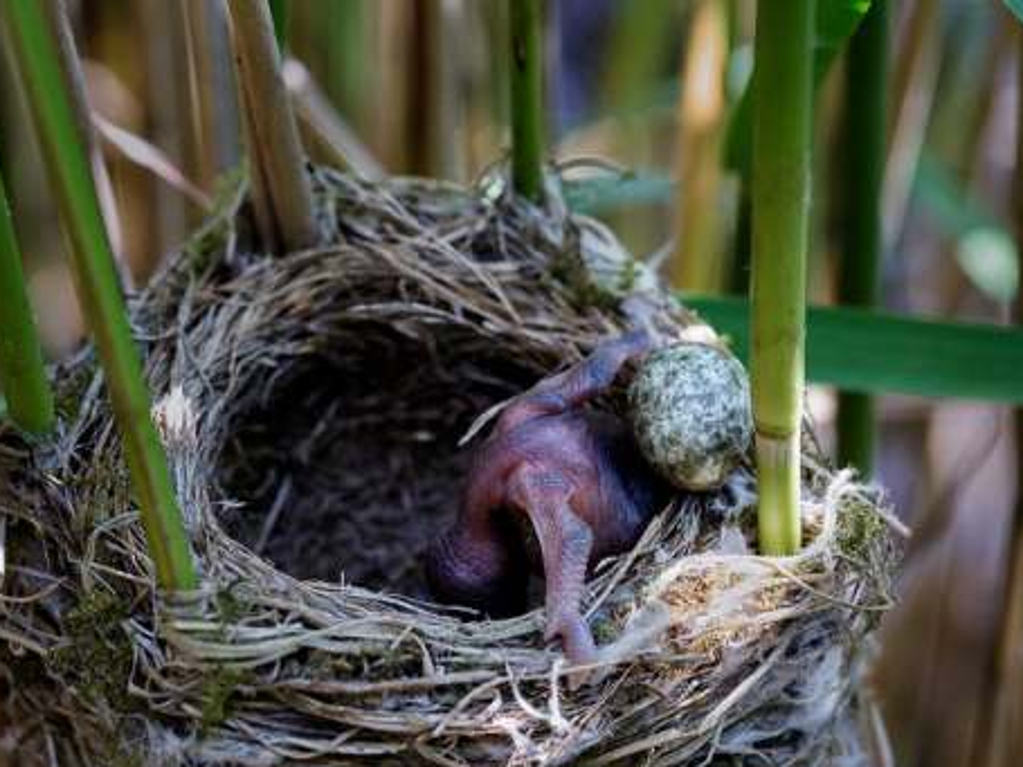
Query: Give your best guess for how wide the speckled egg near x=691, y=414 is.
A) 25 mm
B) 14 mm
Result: B)
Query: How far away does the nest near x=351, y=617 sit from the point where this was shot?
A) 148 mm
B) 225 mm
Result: B)
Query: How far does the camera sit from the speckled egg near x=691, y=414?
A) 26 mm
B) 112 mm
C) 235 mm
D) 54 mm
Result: C)
